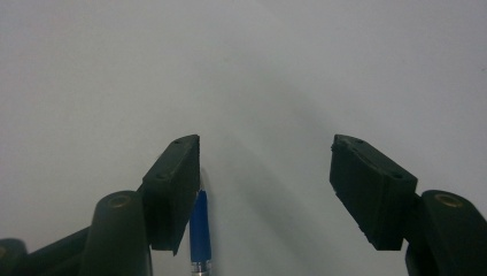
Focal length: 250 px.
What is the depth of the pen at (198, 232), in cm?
15.3
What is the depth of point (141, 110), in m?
0.170
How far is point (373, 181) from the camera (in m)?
0.075
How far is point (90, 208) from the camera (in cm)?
15.3
